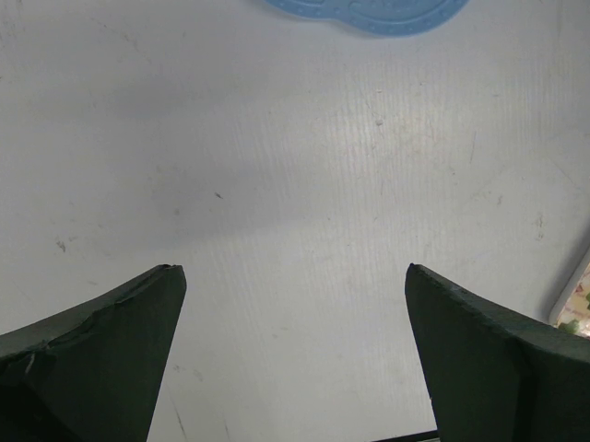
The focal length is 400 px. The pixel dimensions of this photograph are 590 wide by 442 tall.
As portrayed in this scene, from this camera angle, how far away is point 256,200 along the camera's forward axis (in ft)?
1.042

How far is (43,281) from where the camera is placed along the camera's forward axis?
1.083 feet

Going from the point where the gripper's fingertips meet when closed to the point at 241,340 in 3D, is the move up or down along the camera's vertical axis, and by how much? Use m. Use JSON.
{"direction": "down", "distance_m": 0.086}

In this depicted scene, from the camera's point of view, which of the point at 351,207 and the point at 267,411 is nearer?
the point at 351,207

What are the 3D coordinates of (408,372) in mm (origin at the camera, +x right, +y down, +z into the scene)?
(107, 142, 372)

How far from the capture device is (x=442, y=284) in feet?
0.386

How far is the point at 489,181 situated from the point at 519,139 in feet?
0.129

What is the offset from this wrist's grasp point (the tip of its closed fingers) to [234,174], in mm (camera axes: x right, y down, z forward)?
(-46, -56, 162)

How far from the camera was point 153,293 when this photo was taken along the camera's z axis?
0.121m

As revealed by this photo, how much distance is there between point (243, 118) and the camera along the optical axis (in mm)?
299

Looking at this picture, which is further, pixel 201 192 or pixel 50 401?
pixel 201 192

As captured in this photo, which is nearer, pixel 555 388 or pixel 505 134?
pixel 555 388

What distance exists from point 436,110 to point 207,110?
172mm

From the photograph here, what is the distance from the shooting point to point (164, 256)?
0.328 m

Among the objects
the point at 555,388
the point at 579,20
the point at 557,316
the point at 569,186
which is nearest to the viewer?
the point at 555,388

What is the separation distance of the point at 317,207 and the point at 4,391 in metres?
0.271

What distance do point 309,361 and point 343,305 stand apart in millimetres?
64

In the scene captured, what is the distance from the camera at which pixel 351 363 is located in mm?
366

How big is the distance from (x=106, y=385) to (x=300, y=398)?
1.032 ft

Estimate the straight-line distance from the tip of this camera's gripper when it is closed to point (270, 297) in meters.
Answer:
0.200

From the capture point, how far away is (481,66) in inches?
11.65

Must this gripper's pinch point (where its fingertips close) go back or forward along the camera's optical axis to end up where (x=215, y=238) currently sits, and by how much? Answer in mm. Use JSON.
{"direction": "forward", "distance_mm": 176}

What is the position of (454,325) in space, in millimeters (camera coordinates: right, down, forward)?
(41, 27, 102)

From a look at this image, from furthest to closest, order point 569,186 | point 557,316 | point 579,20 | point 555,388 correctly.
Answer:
point 557,316, point 569,186, point 579,20, point 555,388

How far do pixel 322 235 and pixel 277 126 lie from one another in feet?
0.308

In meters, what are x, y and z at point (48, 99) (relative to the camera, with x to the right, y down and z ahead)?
(-0.179, -0.088, 0.289)

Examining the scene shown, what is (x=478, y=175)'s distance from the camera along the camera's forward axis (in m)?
0.320
